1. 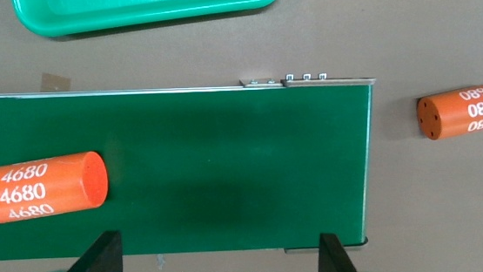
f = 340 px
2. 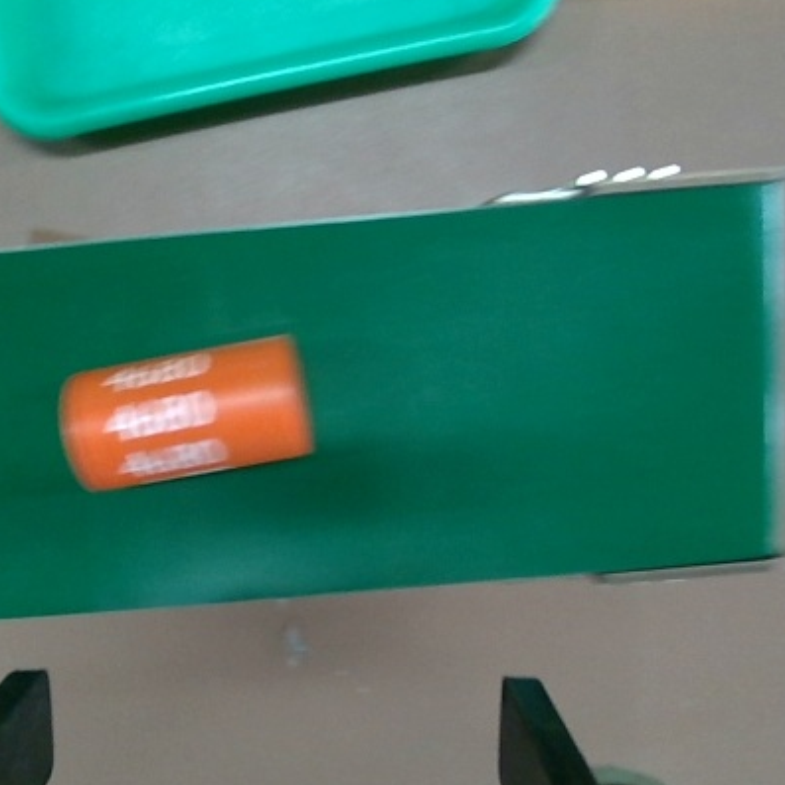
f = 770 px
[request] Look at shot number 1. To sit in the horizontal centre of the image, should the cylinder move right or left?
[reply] Right.
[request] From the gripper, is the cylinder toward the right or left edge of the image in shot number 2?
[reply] Left.
